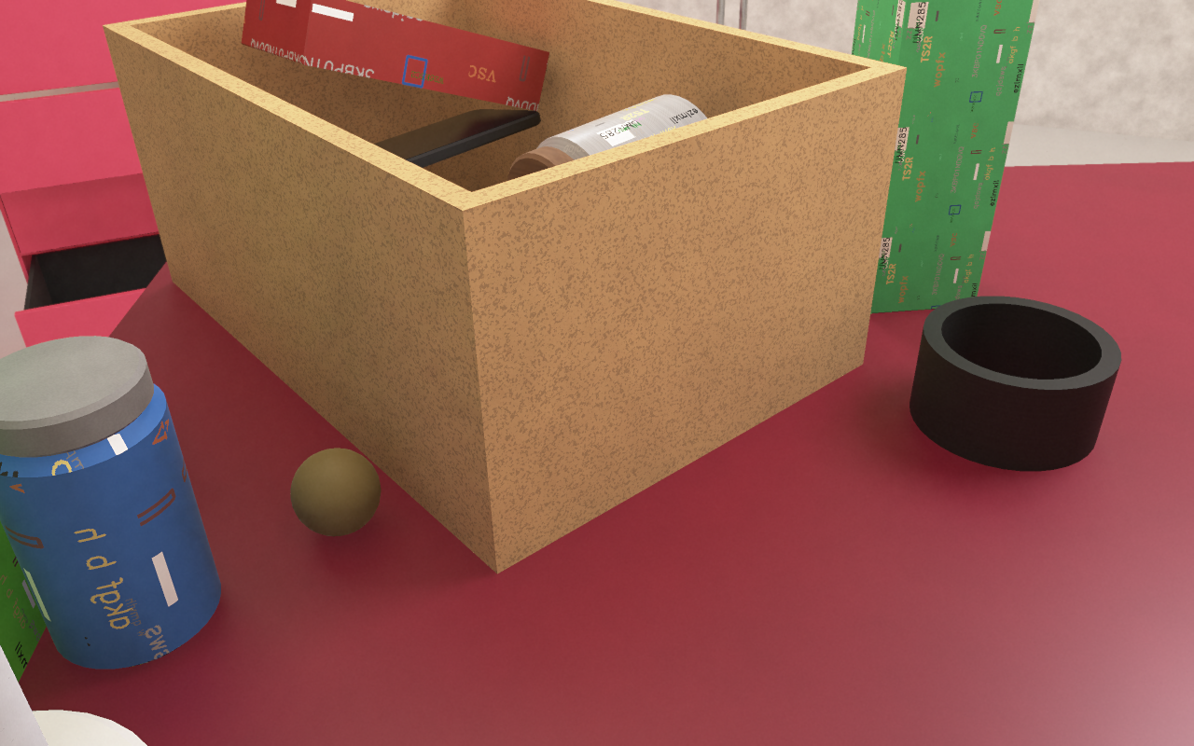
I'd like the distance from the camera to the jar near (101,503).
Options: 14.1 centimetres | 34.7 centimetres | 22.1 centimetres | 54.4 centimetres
34.7 centimetres
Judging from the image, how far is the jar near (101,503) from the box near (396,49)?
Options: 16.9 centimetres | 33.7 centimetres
33.7 centimetres
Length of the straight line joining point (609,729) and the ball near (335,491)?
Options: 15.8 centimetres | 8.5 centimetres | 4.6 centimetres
15.8 centimetres
